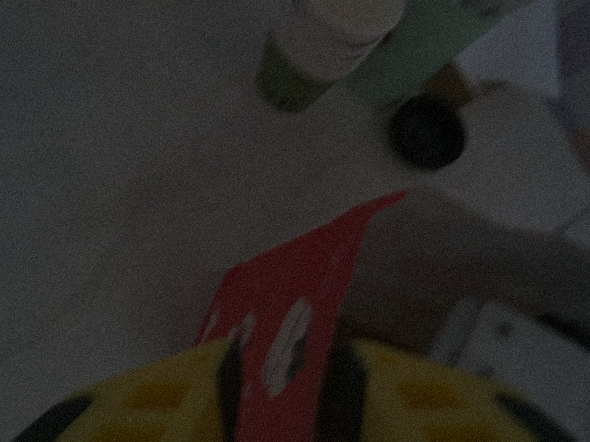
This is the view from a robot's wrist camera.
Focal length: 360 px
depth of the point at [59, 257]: 296 millimeters
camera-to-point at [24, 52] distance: 317 millimeters
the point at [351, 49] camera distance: 267 millimeters
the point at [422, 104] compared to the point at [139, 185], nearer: the point at [139, 185]
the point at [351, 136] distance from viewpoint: 422 millimeters
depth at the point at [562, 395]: 133 millimeters
